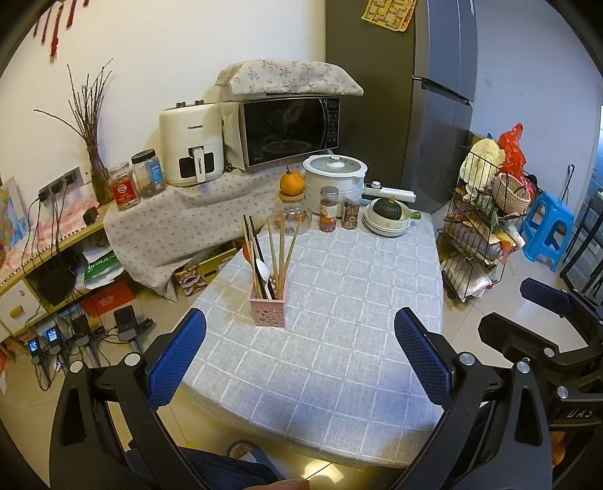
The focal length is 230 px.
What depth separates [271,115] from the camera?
72.8 centimetres

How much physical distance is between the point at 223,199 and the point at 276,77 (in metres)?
0.494

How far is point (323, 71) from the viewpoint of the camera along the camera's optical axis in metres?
0.710

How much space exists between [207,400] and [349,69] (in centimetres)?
140.2

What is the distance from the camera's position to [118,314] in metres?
0.630

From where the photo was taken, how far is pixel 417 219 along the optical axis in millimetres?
849

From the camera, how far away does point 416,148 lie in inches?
33.32

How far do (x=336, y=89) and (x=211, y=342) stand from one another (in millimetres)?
968

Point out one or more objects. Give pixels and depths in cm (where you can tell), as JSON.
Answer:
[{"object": "white spoon", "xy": [263, 268], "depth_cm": 46.3}, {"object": "green squash", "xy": [386, 208], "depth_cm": 72.8}, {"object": "pink perforated holder", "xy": [268, 306], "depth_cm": 45.9}, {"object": "white cooker", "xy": [335, 175], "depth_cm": 72.8}, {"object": "wire rack", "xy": [479, 241]}, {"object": "microwave", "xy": [290, 130], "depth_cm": 80.8}]

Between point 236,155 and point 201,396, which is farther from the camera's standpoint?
point 236,155

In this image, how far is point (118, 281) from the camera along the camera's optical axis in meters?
0.762

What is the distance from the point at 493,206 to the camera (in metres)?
0.577

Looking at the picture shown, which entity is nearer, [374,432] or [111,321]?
[374,432]

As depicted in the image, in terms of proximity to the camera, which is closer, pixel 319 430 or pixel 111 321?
pixel 319 430

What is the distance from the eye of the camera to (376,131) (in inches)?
38.67

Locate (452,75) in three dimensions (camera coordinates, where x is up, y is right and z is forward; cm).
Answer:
(83.3, 73.7, 71.4)

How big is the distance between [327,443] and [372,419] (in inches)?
3.76

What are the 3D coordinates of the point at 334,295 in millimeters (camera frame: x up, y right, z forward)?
(-124, 83, 578)
